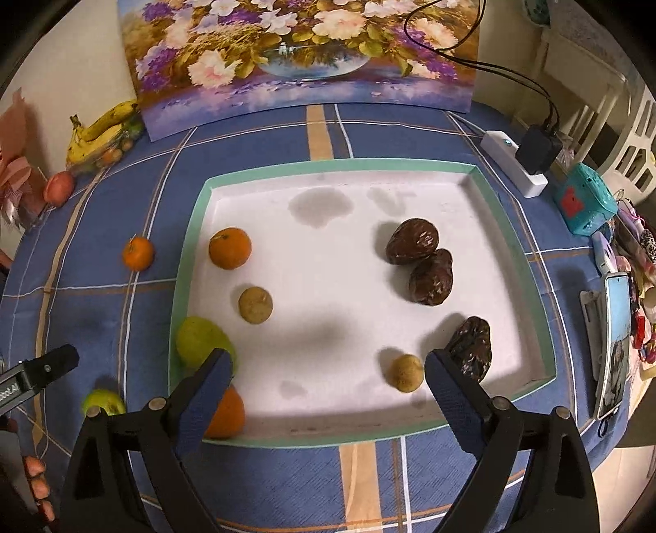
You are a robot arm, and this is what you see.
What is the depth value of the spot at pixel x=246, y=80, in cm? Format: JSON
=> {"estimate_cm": 27.9}
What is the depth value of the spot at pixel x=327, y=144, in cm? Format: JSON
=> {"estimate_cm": 26.6}
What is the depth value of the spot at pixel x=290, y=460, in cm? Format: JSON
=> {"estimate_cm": 14.2}
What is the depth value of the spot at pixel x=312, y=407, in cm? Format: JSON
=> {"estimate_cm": 15.8}
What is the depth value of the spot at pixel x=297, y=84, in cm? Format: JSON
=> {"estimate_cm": 29.7}
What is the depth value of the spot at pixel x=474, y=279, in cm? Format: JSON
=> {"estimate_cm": 19.5}
